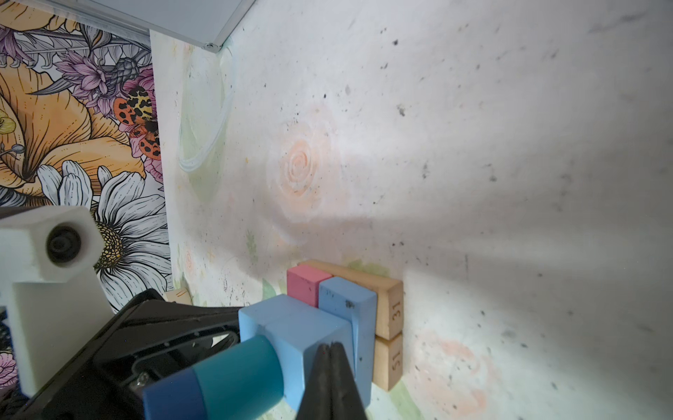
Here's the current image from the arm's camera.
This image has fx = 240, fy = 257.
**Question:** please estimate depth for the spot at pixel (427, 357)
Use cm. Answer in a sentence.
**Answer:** From the lens, the spot at pixel (427, 357) is about 11.8 centimetres away.

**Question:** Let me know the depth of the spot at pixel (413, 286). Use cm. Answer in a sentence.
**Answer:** Relative to the camera, the spot at pixel (413, 286) sits at a depth of 12.0 centimetres.

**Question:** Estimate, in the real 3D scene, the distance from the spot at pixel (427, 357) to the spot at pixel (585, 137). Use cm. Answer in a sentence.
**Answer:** The 3D distance between the spot at pixel (427, 357) and the spot at pixel (585, 137) comes to 10.4 centimetres.

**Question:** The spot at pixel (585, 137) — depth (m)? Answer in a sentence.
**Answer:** From where the picture was taken, the spot at pixel (585, 137) is about 0.073 metres away.

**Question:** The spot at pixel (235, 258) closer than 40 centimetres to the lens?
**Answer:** yes

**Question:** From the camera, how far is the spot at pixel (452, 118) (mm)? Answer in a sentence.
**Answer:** The spot at pixel (452, 118) appears at a camera distance of 100 millimetres.

